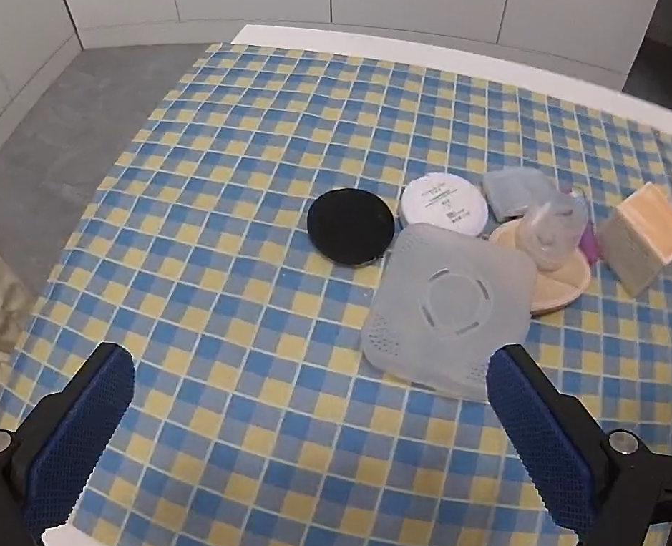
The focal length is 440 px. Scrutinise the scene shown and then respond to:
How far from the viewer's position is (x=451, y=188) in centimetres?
27.2

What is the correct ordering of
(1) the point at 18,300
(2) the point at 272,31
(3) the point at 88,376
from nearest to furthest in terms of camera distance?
1. (3) the point at 88,376
2. (1) the point at 18,300
3. (2) the point at 272,31

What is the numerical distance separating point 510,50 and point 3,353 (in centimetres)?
128.4

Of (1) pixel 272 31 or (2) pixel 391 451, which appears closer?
(2) pixel 391 451

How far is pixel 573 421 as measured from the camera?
0.077 metres

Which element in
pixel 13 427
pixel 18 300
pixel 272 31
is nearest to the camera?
pixel 13 427

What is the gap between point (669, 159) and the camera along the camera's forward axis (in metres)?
0.315

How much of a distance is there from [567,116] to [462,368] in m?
0.272

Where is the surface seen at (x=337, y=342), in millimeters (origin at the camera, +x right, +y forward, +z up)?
(1, 239, -38)

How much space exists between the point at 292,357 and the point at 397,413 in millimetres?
64

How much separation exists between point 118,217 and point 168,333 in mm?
101

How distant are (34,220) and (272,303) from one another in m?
0.908

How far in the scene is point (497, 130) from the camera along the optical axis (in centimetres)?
32.5

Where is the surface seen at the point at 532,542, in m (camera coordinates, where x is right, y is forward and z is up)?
(0.103, 0.180, -0.142)

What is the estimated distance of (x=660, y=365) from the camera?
22.4 cm

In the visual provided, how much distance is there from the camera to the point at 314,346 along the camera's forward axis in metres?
0.237

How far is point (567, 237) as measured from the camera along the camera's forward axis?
241 mm

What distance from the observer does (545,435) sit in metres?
0.081

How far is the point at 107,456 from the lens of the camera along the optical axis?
0.200m

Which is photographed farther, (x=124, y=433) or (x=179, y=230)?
(x=179, y=230)

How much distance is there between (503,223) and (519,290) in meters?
0.077

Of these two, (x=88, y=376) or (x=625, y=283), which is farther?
(x=625, y=283)

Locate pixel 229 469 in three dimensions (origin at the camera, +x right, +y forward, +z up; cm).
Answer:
(-5.2, 20.2, -10.0)
